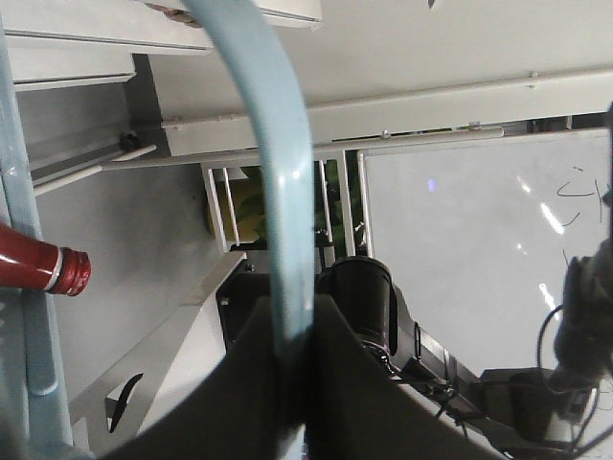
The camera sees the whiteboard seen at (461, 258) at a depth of 1.144 meters.
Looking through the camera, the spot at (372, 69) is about 1.147 meters away.
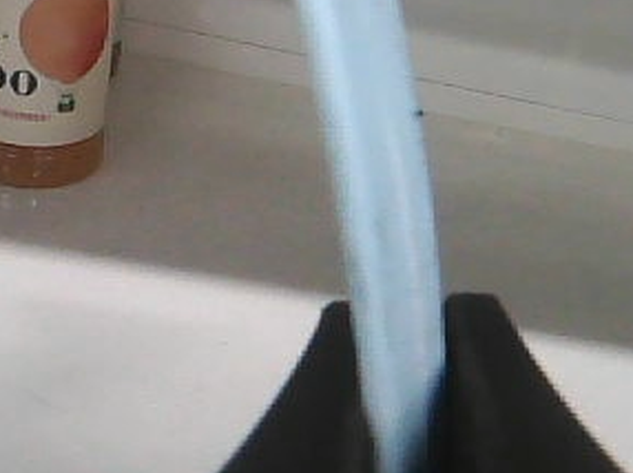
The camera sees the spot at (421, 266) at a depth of 0.094 meters.
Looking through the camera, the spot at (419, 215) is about 0.093 meters away.
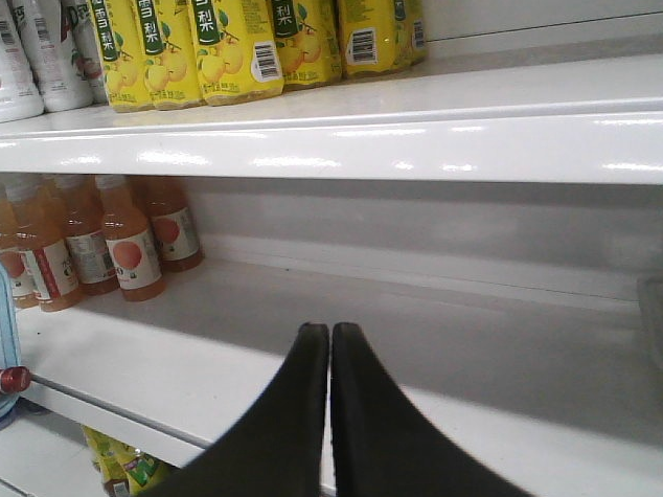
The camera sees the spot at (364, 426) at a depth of 0.076 meters.
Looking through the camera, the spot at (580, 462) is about 0.417 meters away.
